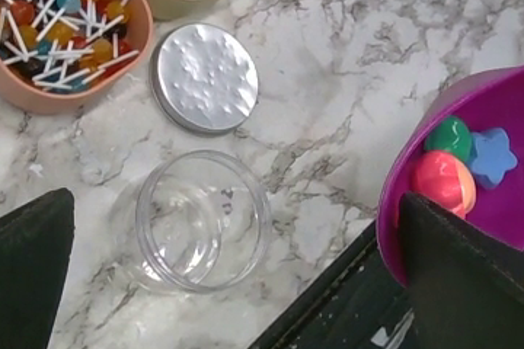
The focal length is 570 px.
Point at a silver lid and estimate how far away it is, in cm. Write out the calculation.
Pixel: (204, 76)
Edge pixels: (204, 23), (204, 133)
Span in the image = 133 - 23 = 110 px
True span: about 8.3 cm
Depth = focal length * true span / span in the image = 570 * 8.3 / 110 = 43.0 cm
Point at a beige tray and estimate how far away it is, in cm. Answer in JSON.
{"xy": [169, 6], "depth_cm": 39.0}
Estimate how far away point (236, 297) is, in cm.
39.2
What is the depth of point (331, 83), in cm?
49.0
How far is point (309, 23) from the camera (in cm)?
49.6
